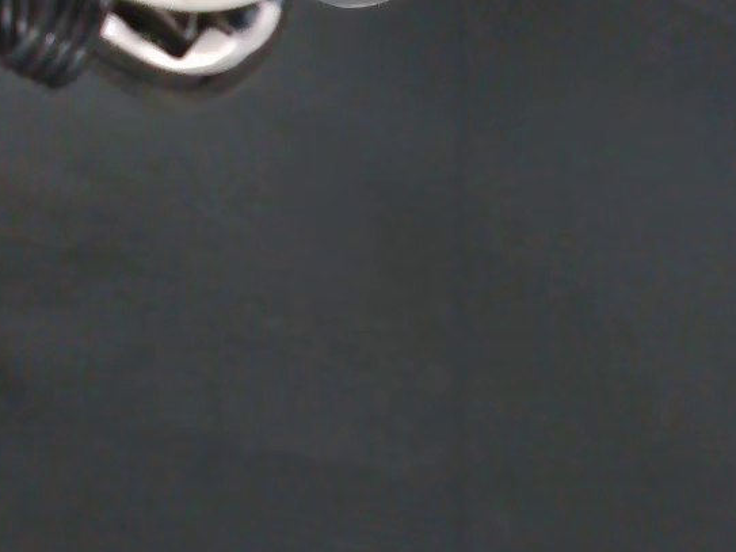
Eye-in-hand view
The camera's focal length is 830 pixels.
> How far off is the spot at (153, 216) from the spot at (431, 194), in centimeters? Format: JSON
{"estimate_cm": 15.2}
> From the camera, how far is the spot at (677, 269), in centimeters? Format: JSON
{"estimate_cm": 50.8}
> Is the spot at (507, 63) in excess of 100 cm from the lens? Format: JSON
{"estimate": false}
> what depth is the spot at (385, 200) at
I need it in centimeters. Format: JSON
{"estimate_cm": 43.0}
